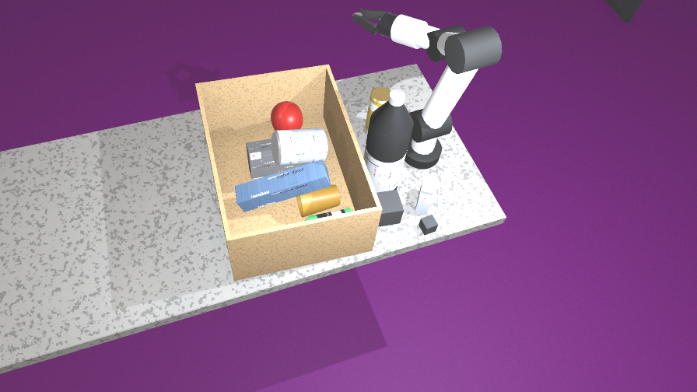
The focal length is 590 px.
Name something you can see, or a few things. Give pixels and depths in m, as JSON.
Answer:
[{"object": "can", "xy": [299, 145], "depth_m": 1.241}, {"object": "bottle", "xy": [388, 141], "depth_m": 1.171}, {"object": "cube", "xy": [390, 208], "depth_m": 1.286}, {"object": "cup", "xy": [318, 201], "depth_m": 1.277}]

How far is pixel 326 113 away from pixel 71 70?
152.6 centimetres

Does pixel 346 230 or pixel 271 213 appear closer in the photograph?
pixel 346 230

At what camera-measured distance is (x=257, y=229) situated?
1.29 meters

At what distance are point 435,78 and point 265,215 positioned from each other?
1515 millimetres

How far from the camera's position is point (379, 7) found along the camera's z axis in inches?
111.60

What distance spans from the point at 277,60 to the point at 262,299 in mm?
1119

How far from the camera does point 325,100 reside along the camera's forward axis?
1420mm

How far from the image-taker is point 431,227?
4.262 ft

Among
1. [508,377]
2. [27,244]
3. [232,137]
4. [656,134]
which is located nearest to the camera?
[27,244]

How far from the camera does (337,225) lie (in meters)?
1.15

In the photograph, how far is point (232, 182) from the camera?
135.2 centimetres

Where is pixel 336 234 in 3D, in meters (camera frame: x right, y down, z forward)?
(-0.024, 0.076, 1.178)

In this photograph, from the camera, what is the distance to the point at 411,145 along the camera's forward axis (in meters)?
1.41

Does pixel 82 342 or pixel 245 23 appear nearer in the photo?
pixel 82 342

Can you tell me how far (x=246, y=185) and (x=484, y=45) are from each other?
1.831ft

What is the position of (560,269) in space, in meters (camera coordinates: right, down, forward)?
(0.758, 0.263, 2.123)

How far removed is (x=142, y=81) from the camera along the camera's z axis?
245.6 centimetres
